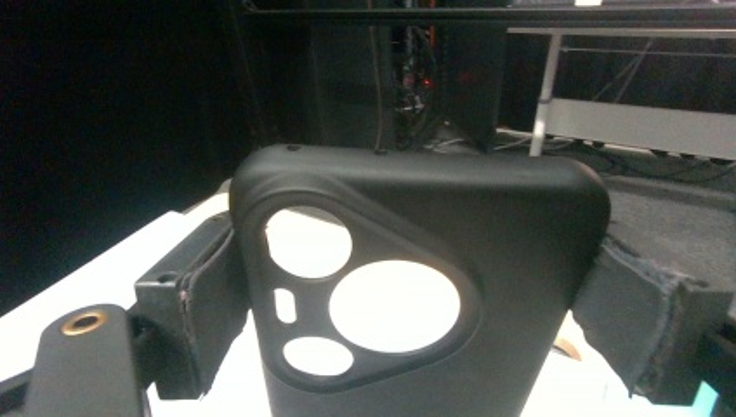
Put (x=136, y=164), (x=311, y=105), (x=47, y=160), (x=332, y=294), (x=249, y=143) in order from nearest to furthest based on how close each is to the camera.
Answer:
(x=332, y=294) < (x=47, y=160) < (x=136, y=164) < (x=311, y=105) < (x=249, y=143)

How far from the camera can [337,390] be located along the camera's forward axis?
0.10m

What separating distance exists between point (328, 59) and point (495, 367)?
4.525 ft

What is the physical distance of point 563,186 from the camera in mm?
73

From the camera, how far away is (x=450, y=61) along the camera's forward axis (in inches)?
71.12

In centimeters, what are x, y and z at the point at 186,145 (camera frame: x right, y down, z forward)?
(-64.3, -22.6, 134.1)

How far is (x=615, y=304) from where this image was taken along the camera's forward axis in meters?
0.07

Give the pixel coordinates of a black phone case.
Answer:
(417, 287)

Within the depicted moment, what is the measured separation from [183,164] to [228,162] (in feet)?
0.67

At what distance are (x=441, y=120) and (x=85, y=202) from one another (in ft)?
5.51

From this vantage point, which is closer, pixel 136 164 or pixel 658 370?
pixel 658 370

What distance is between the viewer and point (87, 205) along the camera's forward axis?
43.26 inches

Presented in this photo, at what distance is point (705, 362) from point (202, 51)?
4.885 ft

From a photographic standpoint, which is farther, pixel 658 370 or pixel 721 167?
pixel 721 167

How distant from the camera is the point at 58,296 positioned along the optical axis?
0.45m

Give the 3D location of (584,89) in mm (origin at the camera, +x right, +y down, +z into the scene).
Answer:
(912, -497, 1568)

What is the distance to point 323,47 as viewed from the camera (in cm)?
129.9

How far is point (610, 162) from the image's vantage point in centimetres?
175.7
